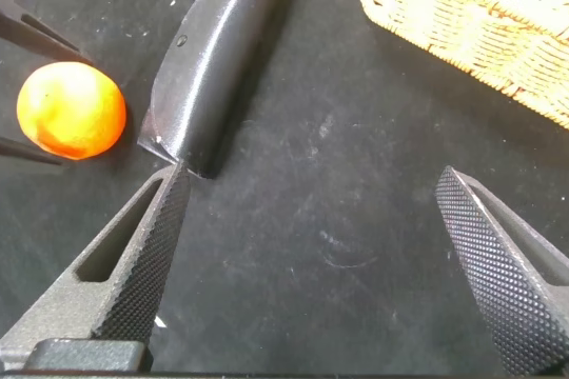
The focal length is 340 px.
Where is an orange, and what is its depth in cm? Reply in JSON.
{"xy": [71, 106], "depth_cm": 24.7}
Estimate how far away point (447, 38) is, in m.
0.213
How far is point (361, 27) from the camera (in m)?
0.254
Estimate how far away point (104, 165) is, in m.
0.284
